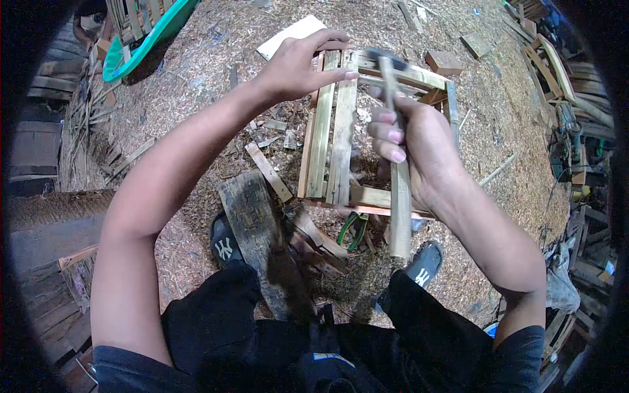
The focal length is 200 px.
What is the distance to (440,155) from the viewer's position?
0.146 meters

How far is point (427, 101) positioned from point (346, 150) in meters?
0.245

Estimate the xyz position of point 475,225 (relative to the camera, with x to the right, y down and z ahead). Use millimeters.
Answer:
(155, 23, 152)

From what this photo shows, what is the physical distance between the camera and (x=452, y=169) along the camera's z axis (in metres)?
0.145

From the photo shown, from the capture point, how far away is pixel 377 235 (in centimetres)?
51.2

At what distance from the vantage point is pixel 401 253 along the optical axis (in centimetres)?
15.9

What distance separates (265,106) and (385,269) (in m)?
0.509

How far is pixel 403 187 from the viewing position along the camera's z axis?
0.172 metres

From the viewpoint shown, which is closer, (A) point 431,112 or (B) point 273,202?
(A) point 431,112

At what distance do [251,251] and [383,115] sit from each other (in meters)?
0.418

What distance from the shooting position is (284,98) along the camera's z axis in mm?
230

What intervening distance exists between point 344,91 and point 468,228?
229 millimetres

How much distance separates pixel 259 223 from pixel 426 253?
0.459 meters

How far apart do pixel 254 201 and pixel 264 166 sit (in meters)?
0.094

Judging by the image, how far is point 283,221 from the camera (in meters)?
0.504

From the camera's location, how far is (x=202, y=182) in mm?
480

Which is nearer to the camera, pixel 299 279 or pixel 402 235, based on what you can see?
pixel 402 235

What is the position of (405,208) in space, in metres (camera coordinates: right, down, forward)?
(0.078, 0.005, 0.167)

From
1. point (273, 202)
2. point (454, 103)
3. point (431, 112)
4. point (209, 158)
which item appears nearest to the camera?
point (431, 112)

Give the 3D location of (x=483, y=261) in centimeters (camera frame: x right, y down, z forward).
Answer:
(19.2, 6.8, 16.6)

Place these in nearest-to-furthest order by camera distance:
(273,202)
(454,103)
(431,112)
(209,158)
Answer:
(431,112)
(209,158)
(454,103)
(273,202)

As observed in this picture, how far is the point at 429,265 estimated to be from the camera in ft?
1.612
